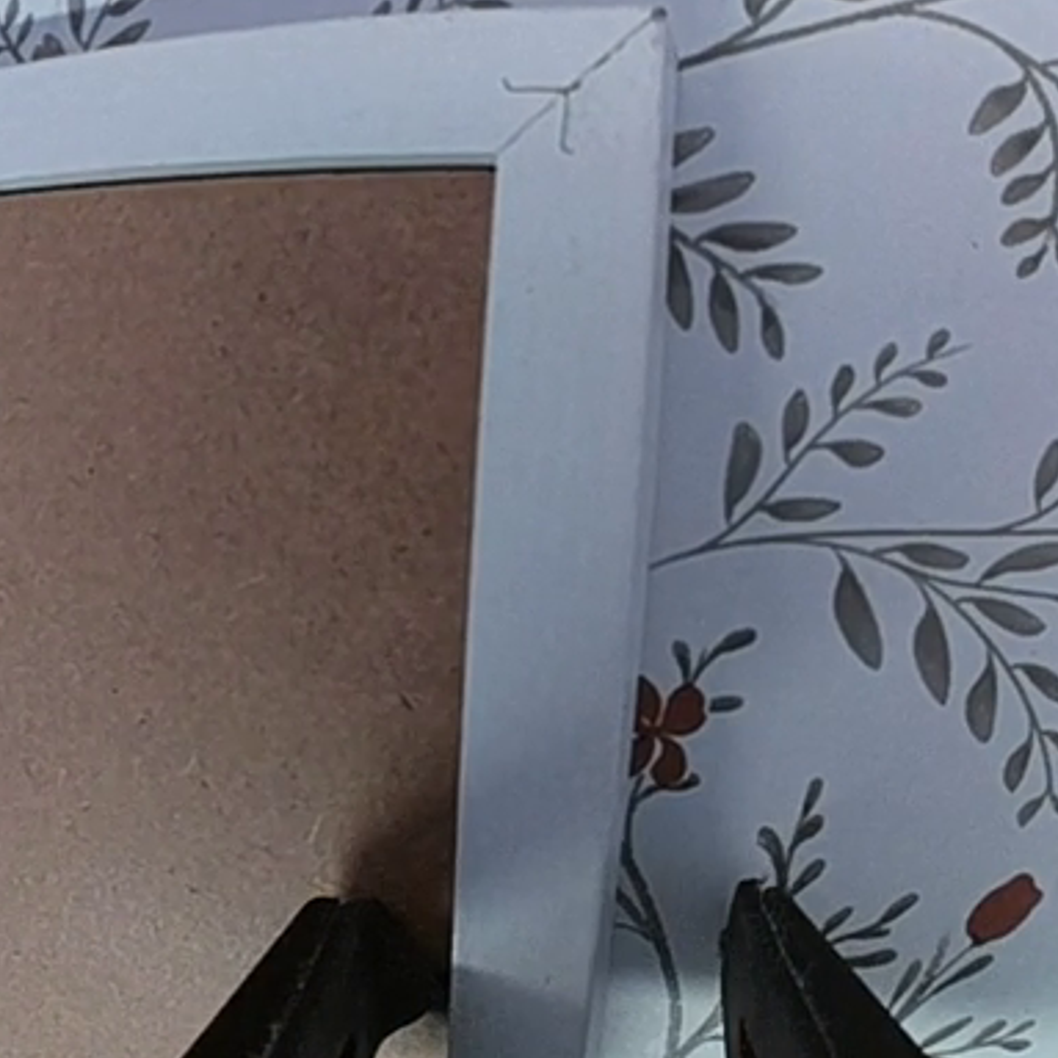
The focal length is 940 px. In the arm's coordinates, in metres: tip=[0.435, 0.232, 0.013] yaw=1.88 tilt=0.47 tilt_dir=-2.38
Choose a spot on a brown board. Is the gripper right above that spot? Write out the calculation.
Brown board: at (59, 504)
Going straight down, the gripper lands at: (546, 936)
Offset right in the picture ≈ -0.061 m
Offset up in the picture ≈ 0.048 m
Picture right, in the arm's axes = (cos(yaw), sin(yaw)) = (cos(1.88), sin(1.88)) = (-0.304, 0.953)
Picture up, in the arm's axes = (-sin(yaw), cos(yaw)) = (-0.953, -0.304)
Move = offset right · picture right + offset up · picture up = -0.061 · (-0.304, 0.953) + 0.048 · (-0.953, -0.304) = (-0.027, -0.073) m
Goal = tip + move = (0.435, 0.232) + (-0.027, -0.073) = (0.408, 0.159) m
Distance to move = √((-0.027)² + (-0.073)²) = 0.078 m
Lined up (within 0.02 m)? 0.078 ≥ 0.02, so no
